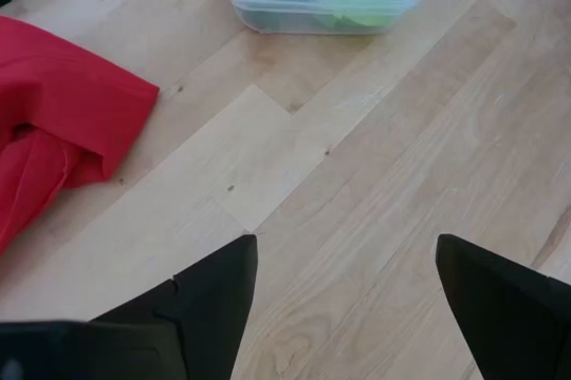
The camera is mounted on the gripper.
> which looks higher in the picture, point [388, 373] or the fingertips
The fingertips.
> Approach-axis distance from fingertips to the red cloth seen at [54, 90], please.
About 14 cm.
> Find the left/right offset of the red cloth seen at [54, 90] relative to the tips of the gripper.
Left 19 cm.
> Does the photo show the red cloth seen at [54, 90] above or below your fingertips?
Above.
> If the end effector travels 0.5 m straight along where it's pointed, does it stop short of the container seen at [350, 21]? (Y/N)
N.
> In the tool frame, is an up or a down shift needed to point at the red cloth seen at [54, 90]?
Up.
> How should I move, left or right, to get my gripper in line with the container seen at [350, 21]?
Right.
